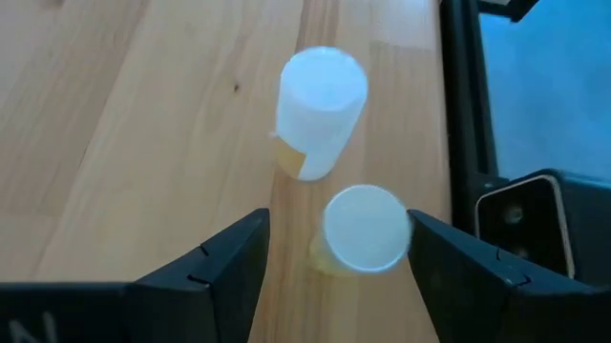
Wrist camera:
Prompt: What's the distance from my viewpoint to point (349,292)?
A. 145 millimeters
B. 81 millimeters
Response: A. 145 millimeters

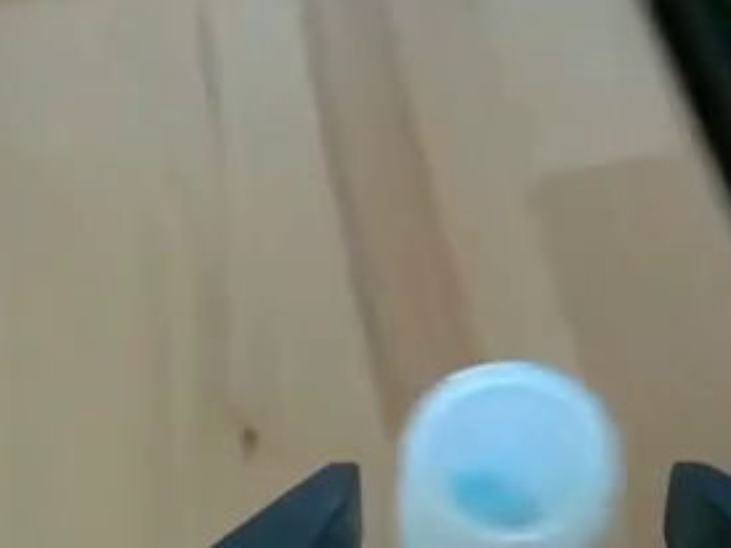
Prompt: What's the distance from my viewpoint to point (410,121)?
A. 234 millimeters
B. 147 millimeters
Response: A. 234 millimeters

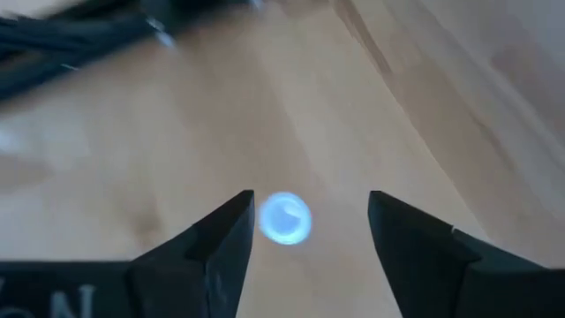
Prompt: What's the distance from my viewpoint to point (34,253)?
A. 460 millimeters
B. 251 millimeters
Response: B. 251 millimeters

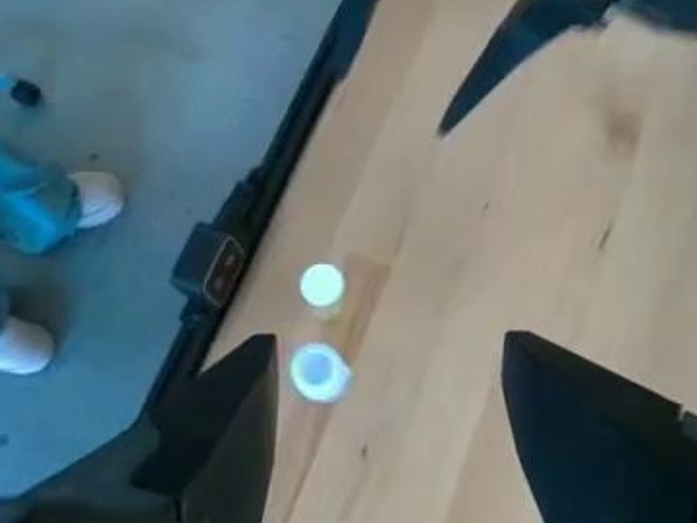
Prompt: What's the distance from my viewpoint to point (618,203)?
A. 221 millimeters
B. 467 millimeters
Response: B. 467 millimeters

